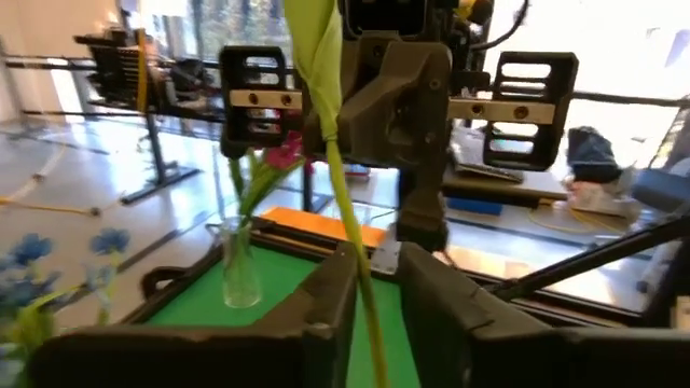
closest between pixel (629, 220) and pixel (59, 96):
pixel (629, 220)
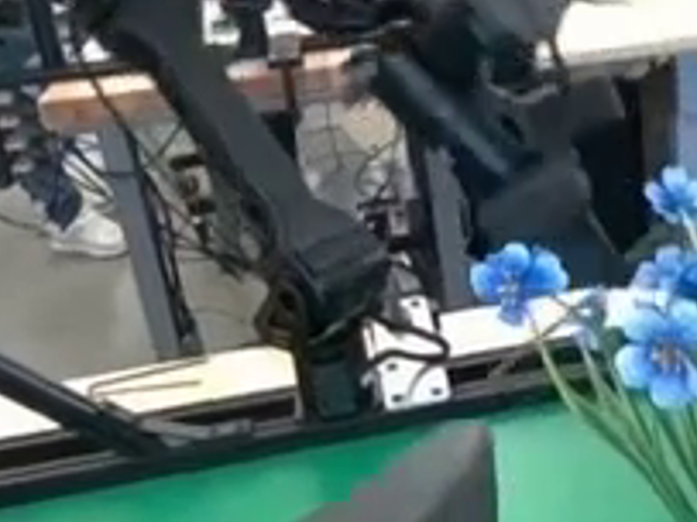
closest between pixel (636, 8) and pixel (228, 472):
pixel (228, 472)
